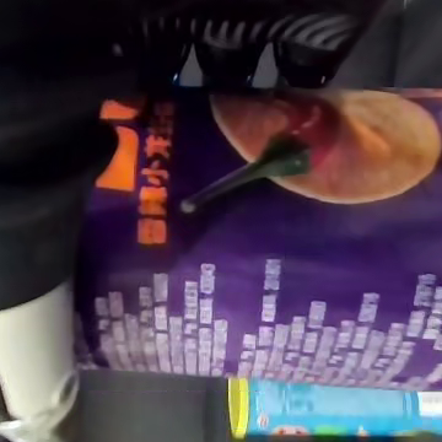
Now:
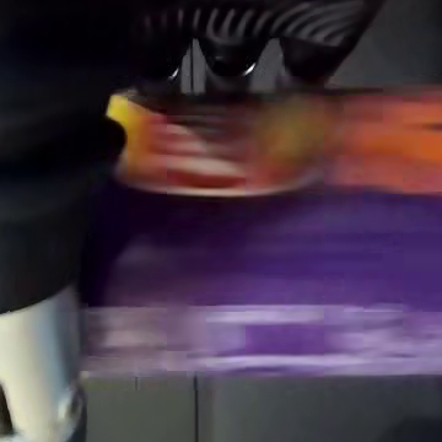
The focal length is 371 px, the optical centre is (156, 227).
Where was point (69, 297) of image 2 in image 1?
on the gripper
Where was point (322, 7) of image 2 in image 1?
on the gripper
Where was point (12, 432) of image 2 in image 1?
on the gripper
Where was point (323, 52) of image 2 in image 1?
on the gripper
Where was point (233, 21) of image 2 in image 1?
on the gripper
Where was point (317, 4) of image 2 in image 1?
on the gripper
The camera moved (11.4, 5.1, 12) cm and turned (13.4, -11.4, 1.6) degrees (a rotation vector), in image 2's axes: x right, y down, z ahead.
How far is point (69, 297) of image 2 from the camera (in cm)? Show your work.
Match in image 1: it moves with the camera, so can't triangulate
Depth by eye ≈ 6.7 cm
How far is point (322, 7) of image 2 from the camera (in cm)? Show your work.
Match in image 1: it moves with the camera, so can't triangulate
Depth by eye ≈ 7.2 cm
